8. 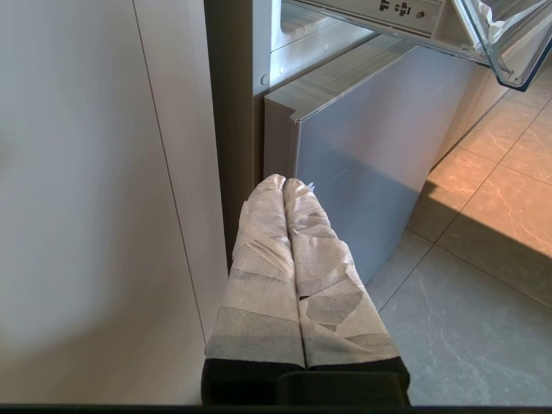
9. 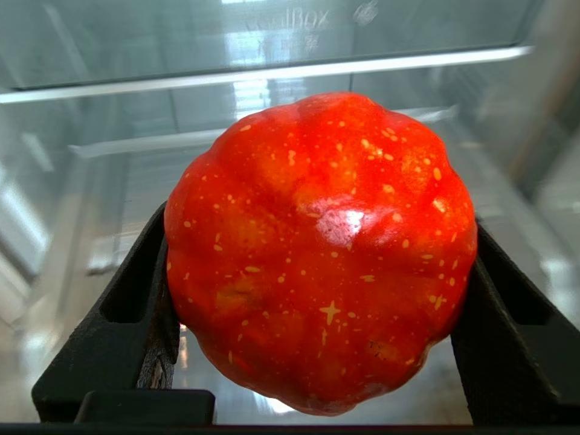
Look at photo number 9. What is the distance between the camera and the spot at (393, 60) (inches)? 13.2 inches.
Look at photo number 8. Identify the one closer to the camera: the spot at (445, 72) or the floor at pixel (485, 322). The spot at (445, 72).
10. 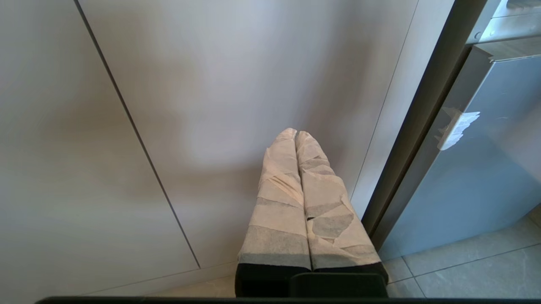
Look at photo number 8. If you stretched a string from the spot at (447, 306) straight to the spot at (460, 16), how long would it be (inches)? 38.4 inches.
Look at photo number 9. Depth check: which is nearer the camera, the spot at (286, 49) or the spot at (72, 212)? The spot at (286, 49).
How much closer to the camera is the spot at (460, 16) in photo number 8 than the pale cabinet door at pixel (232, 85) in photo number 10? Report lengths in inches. 5.0 inches.
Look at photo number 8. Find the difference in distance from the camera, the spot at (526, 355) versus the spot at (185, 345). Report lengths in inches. 16.7 inches.
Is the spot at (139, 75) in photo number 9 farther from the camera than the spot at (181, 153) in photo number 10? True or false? False.
